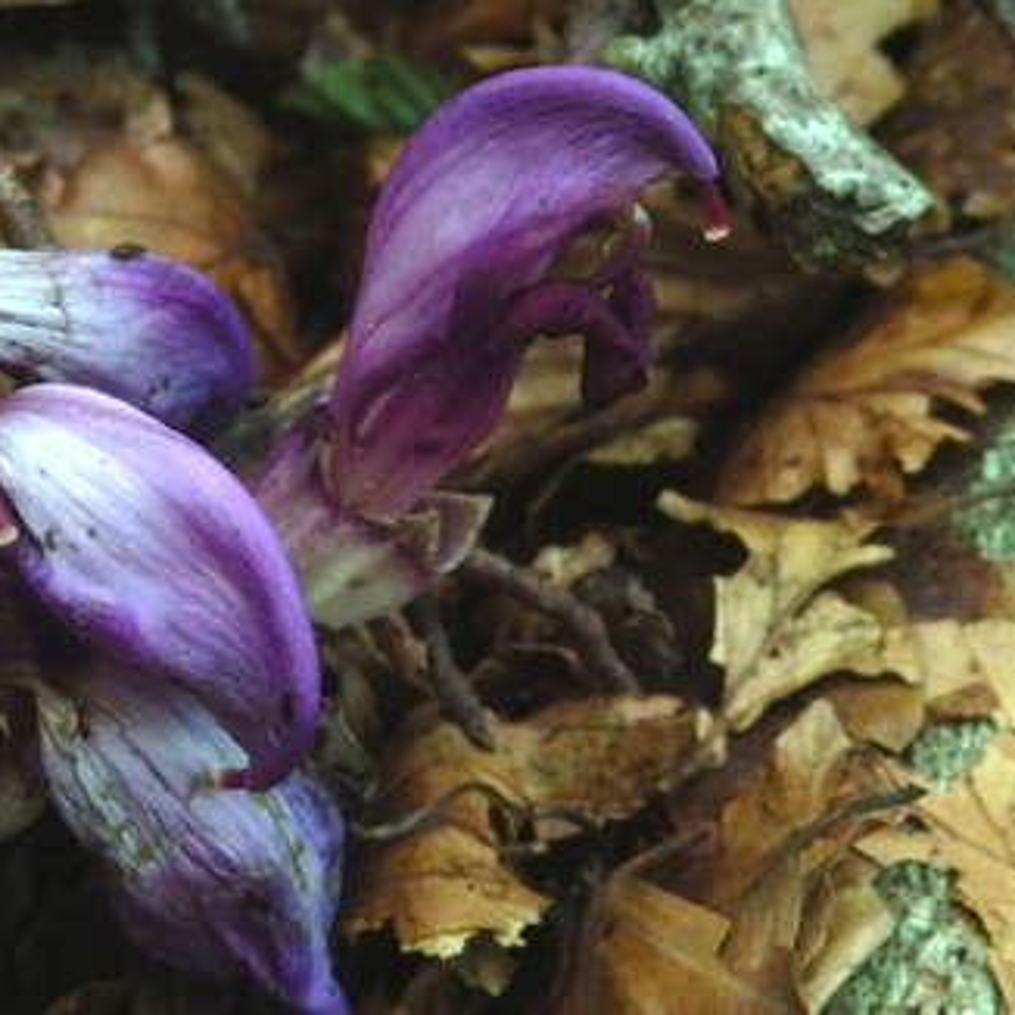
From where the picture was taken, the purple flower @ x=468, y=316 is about 23.6 centimeters away.
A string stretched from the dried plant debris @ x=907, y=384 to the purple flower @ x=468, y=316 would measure 8.1 centimeters.
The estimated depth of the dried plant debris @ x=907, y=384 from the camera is 30.2 centimeters.
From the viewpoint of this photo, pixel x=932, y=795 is 26.6 centimeters away.
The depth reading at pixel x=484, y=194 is 23.4 centimeters.
